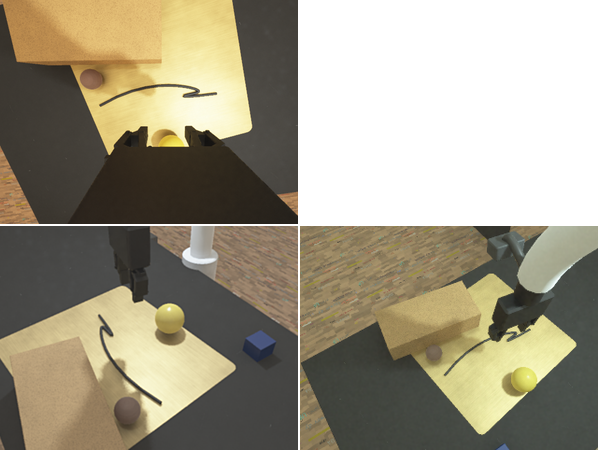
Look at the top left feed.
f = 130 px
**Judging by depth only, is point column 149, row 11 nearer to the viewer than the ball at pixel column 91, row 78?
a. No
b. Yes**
b

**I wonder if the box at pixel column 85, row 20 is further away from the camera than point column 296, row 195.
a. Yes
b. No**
b

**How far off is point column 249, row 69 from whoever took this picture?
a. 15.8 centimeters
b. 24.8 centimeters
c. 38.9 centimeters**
b

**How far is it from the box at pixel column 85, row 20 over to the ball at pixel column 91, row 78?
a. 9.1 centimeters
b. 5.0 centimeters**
a

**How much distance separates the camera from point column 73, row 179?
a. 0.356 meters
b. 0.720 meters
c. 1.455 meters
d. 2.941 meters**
a

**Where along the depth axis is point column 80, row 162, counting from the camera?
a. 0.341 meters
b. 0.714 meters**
a

